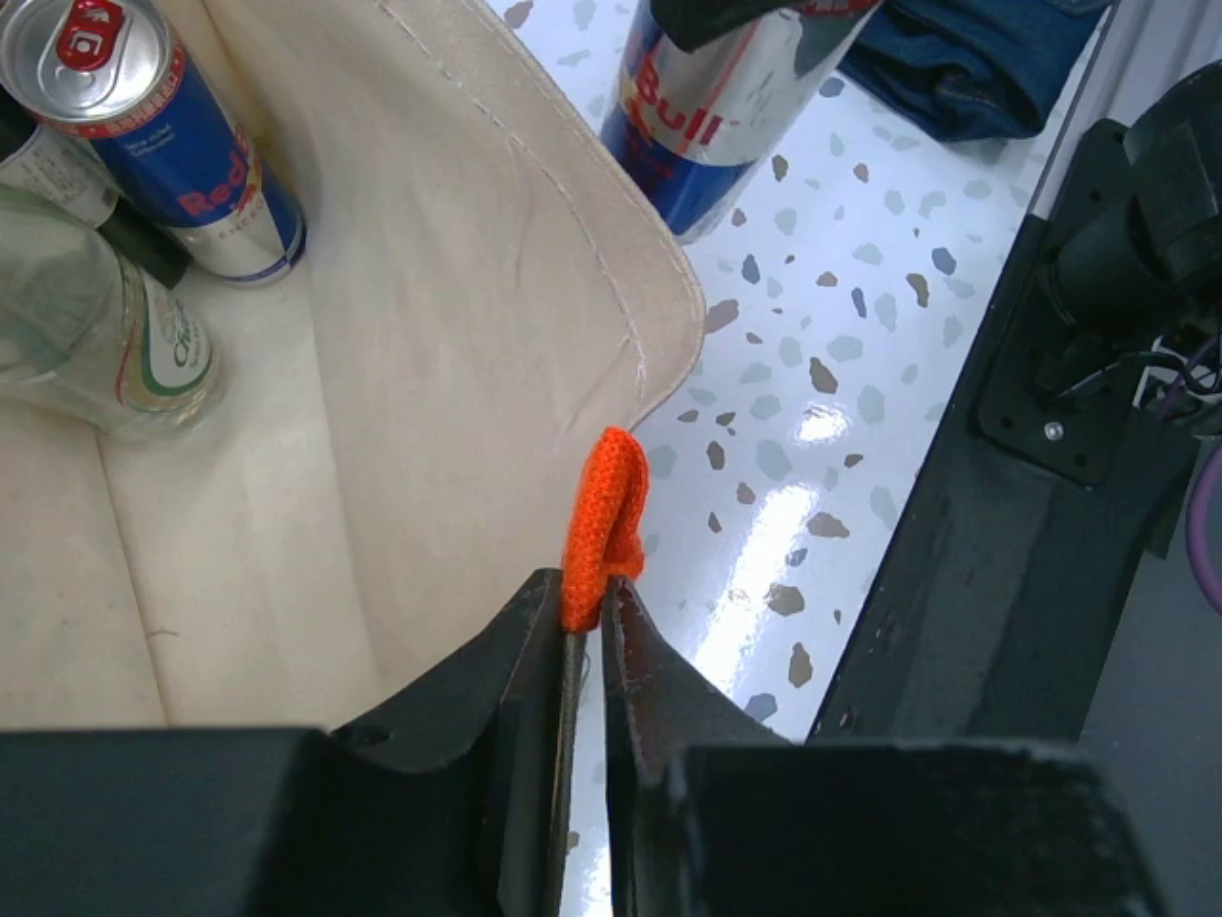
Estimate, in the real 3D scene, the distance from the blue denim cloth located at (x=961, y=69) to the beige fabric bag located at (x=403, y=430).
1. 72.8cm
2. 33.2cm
2
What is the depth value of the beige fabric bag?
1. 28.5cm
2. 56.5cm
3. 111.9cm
1
